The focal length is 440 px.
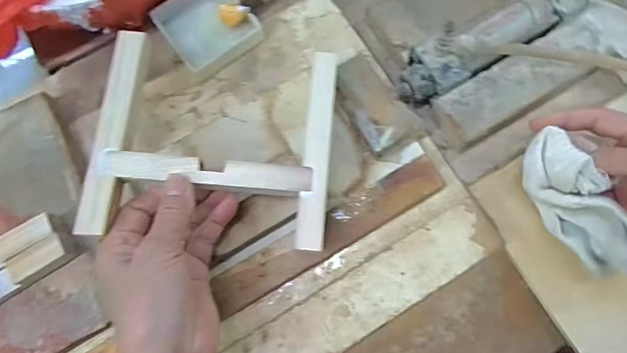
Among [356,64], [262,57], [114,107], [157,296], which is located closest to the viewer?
[157,296]

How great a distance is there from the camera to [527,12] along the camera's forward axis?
1.116 feet

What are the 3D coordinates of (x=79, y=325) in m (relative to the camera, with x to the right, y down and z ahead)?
(-0.169, 0.108, 0.332)

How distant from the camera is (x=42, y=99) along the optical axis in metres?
0.38

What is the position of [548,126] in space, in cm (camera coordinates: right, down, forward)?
(17.3, -3.7, 31.1)

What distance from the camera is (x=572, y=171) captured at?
297 mm

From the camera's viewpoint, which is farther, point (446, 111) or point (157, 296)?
point (446, 111)

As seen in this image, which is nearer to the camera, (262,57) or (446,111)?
(446,111)

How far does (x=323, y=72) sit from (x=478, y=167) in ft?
0.49

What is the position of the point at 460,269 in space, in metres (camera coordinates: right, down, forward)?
(0.113, 0.071, 0.331)

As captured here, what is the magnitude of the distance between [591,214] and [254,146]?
0.26 metres

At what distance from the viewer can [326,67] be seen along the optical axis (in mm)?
328

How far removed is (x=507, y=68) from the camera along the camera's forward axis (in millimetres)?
342

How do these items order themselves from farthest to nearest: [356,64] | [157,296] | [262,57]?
[262,57], [356,64], [157,296]

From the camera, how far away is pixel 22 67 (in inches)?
17.70

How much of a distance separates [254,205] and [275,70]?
0.12 meters

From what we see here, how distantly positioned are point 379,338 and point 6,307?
0.28m

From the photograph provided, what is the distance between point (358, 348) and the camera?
0.35 metres

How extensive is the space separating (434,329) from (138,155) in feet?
0.85

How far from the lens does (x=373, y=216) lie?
0.33m

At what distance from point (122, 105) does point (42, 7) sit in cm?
11.3

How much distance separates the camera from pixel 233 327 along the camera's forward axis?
0.33 m

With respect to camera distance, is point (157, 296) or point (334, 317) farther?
point (334, 317)
